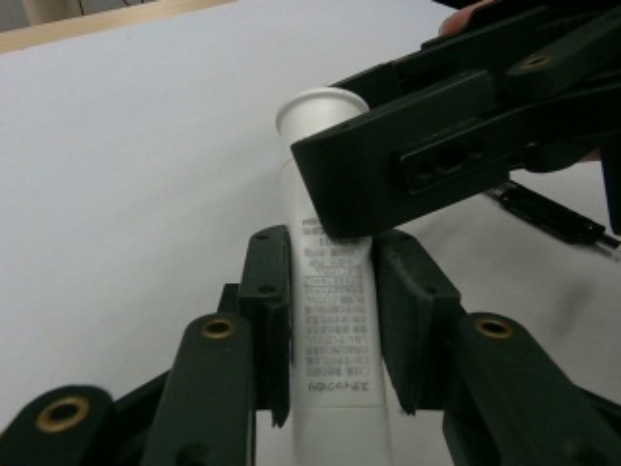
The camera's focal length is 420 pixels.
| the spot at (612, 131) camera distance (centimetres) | 7.7 |
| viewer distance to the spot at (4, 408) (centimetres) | 13.7 |
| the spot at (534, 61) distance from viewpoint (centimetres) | 8.7 |
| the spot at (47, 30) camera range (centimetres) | 38.7 |
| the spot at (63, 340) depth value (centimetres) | 15.6 |
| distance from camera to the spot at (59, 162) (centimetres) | 22.7 |
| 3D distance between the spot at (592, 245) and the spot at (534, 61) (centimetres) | 17.6 |
